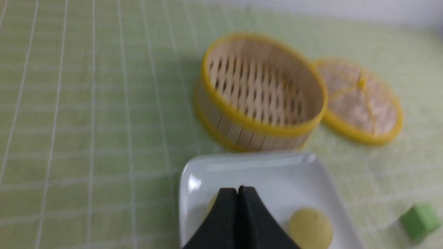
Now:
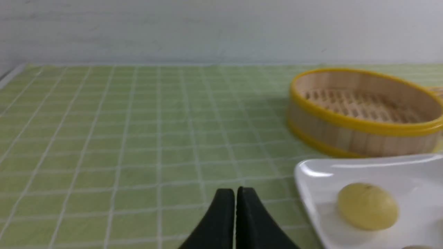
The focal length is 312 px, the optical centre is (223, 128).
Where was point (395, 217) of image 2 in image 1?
hidden
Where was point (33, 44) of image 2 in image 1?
out of view
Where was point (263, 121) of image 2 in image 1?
[171, 93]
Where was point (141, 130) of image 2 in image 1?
[35, 97]
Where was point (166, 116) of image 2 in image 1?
[65, 79]
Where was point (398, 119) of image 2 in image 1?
[287, 106]
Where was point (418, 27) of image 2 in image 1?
out of view
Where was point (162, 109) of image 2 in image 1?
[61, 69]
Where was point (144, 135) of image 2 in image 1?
[39, 105]
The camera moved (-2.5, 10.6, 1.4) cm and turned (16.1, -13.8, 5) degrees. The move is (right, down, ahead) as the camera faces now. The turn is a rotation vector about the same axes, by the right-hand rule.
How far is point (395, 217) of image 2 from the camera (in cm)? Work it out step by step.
In image 1: hidden, so can't triangulate
Depth by eye ≈ 30.1 cm
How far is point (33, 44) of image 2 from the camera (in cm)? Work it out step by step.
In image 1: out of view, so can't triangulate
Depth by eye ≈ 64.8 cm
